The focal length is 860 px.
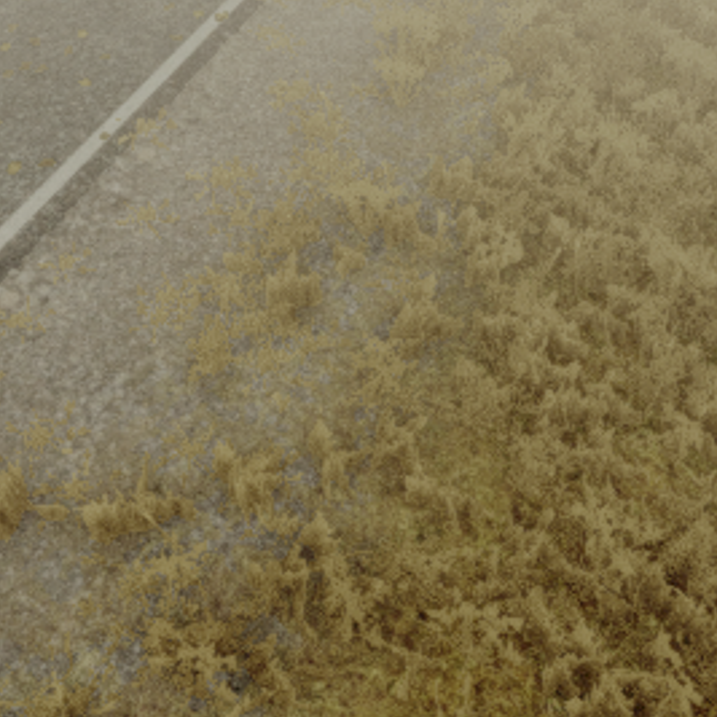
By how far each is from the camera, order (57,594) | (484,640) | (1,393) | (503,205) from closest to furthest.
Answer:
(484,640) < (57,594) < (1,393) < (503,205)

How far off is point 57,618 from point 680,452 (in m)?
4.01

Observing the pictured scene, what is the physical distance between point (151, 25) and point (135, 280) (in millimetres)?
3907

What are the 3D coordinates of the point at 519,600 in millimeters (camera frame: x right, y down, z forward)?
(914, 1345, 5278)

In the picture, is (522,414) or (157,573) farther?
(522,414)

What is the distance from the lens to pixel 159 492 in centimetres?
584

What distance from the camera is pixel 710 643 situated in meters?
5.18

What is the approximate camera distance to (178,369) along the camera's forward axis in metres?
6.47

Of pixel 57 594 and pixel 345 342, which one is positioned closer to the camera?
pixel 57 594

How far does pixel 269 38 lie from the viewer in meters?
9.34

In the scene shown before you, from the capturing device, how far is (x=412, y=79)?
26.5 ft

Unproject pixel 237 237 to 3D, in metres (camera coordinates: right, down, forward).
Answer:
(-1.06, -1.07, 7.33)

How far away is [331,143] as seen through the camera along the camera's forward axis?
7.99m

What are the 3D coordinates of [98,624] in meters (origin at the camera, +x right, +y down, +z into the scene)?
(-1.55, 1.53, 5.32)

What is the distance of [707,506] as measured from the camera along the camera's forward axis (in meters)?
5.84

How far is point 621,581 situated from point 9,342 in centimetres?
470

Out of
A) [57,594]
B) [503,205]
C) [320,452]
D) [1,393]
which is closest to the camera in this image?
[57,594]

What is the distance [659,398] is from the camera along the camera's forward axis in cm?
619

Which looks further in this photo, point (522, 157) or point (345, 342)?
point (522, 157)

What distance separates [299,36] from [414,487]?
5.84 metres

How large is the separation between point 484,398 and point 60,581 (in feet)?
9.54

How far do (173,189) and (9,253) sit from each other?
1.55 m

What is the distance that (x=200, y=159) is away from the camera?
8028 millimetres
